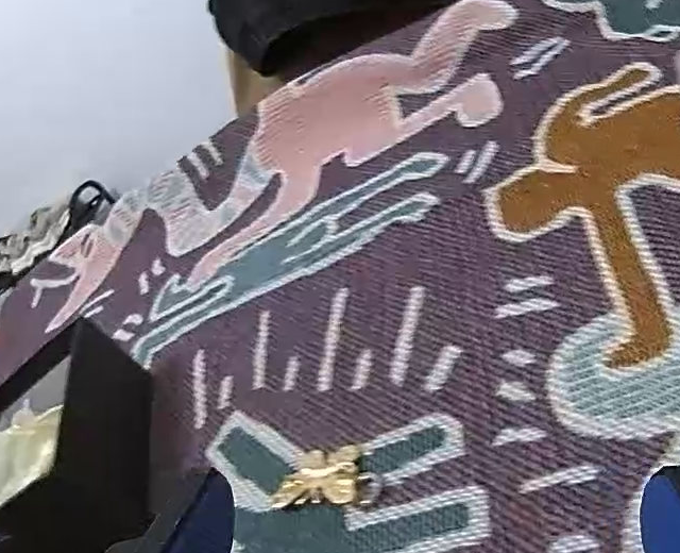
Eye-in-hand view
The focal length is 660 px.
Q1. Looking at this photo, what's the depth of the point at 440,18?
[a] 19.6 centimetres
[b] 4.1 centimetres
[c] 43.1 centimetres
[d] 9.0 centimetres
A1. c

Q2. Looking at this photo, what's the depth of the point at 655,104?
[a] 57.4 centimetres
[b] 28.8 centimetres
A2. b

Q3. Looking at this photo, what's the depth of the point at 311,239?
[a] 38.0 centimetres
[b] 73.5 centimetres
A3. a

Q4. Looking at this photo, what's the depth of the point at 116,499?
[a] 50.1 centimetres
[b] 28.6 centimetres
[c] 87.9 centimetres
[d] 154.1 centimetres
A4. b

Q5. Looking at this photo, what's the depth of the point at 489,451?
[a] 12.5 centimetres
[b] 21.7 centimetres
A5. b

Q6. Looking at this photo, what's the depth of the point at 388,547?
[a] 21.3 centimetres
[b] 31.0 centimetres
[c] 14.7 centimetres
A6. a

